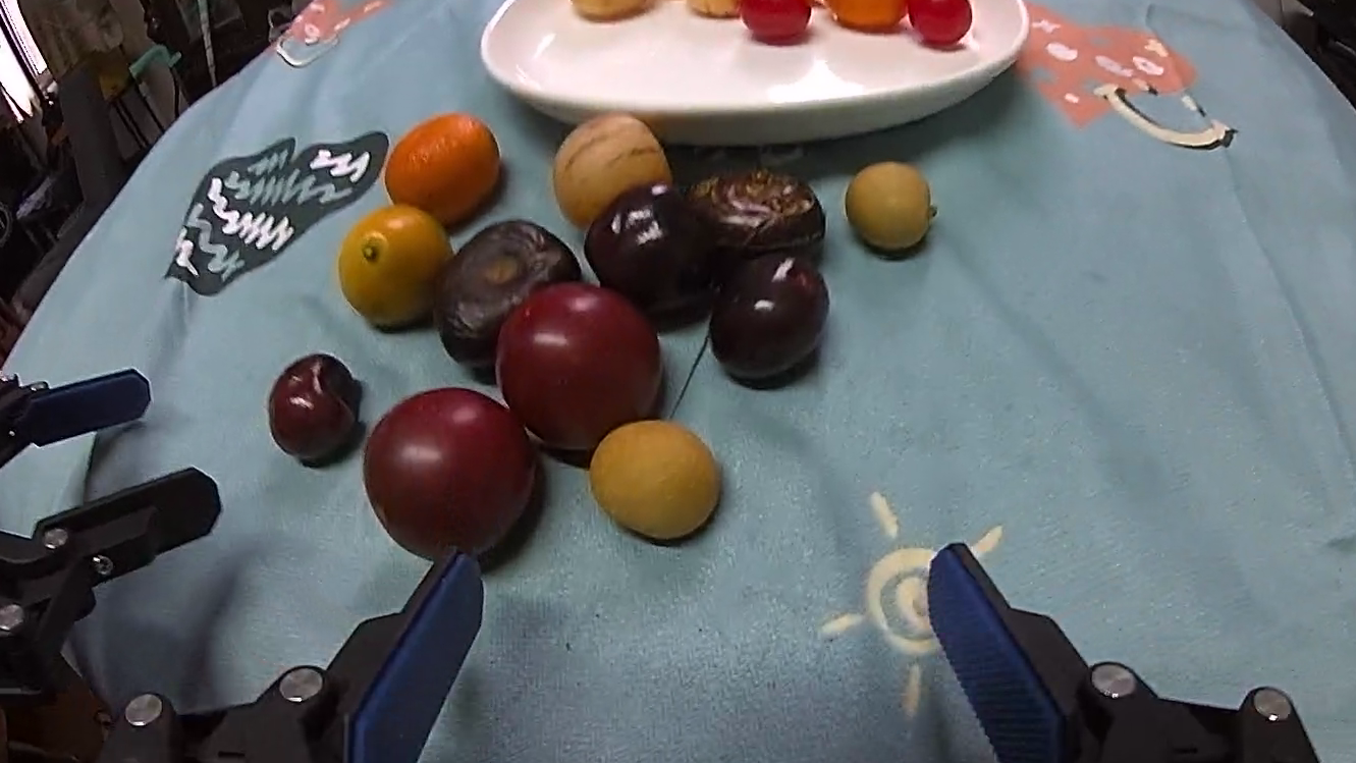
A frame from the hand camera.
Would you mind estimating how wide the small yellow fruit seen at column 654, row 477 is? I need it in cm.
2.9 centimeters
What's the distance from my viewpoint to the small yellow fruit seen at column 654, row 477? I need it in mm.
128 millimeters
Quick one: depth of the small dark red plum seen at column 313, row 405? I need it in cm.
15.4 centimeters
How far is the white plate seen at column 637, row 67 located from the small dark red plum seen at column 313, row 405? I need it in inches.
8.0 inches
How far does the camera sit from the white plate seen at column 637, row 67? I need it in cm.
26.1 centimeters
